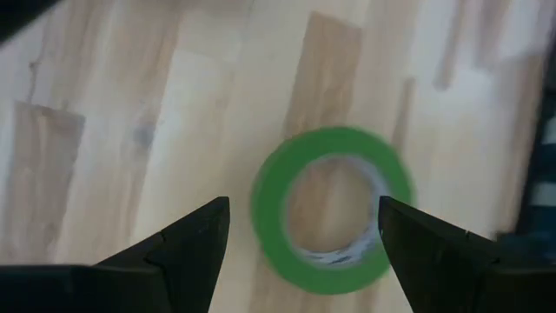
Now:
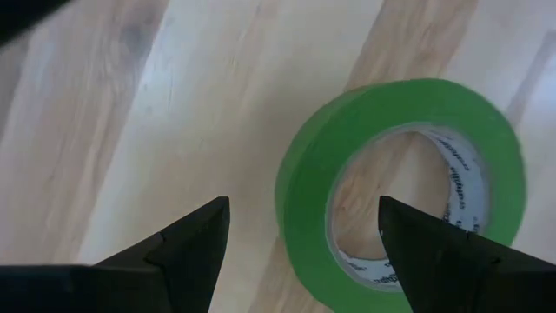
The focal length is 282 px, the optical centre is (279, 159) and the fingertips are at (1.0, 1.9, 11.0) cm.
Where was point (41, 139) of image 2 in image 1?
[89, 212]
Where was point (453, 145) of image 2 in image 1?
[364, 169]
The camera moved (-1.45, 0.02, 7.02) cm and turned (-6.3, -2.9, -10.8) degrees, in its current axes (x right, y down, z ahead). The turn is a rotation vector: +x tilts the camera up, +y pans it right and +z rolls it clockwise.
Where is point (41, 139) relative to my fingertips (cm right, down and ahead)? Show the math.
Same point in image 1: (89, 212)
Lens distortion: small
Without the rotation = (89, 212) rotated by (6.3, 2.9, 10.8) degrees = (107, 146)
Parallax in x = 107 - 41 = 66 px
Pixels from centre = 107 - 279 = -172 px
Depth = (focal length * move right - pixels from centre * move ahead) / parallax = (282 * (-1.45) - (-172) * 7.02) / 66 = (-408.9 - (-1207.44)) / 66 = 798.54 / 66 = 12.1 cm
Right of the camera: about -10.4 cm
Down from the camera: about -0.9 cm
Offset = (right, down, depth) - fingertips = (-10.4, -0.9, 12.1) - (1.0, 1.9, 11.0) = (-11.4, -2.8, 1.1) cm
Would the fingertips close on that exact spot? no
